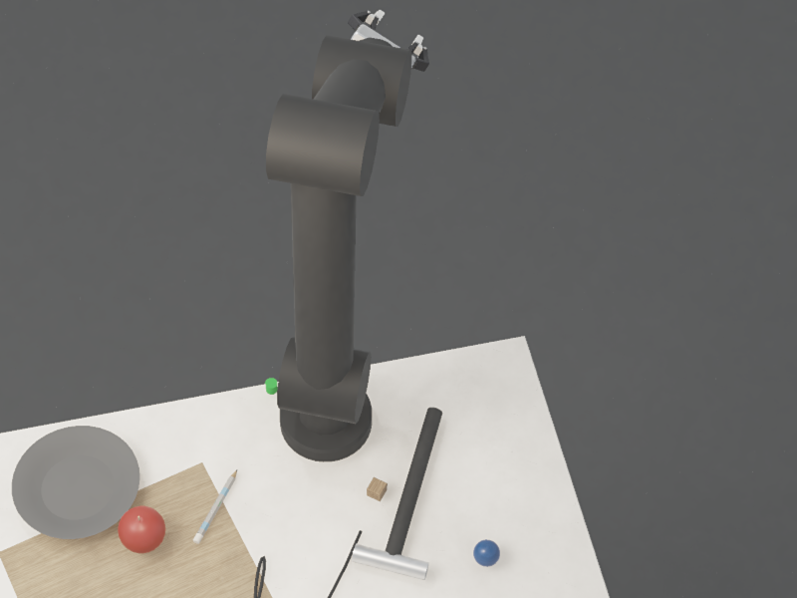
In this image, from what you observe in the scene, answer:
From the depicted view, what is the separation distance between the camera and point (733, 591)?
3.34 metres

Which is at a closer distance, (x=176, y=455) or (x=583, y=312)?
(x=176, y=455)

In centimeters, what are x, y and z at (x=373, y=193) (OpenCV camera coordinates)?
(-6.1, -25.3, 390.5)

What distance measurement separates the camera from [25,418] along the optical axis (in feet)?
11.62

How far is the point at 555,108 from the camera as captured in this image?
13.345 feet

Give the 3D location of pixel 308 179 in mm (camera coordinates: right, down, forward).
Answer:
(-110, -146, 1983)

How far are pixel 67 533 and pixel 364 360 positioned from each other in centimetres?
50.5

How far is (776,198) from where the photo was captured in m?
3.92

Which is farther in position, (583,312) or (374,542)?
(583,312)

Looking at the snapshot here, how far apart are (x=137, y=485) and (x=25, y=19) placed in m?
2.13

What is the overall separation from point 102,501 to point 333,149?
76.8cm

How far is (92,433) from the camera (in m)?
2.47

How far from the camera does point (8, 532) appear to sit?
2.40 meters

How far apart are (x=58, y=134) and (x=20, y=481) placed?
1727 millimetres

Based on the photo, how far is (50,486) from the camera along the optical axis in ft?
8.00

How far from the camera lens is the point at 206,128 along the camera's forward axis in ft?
13.16

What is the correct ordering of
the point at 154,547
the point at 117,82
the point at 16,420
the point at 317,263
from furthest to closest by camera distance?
the point at 117,82, the point at 16,420, the point at 154,547, the point at 317,263
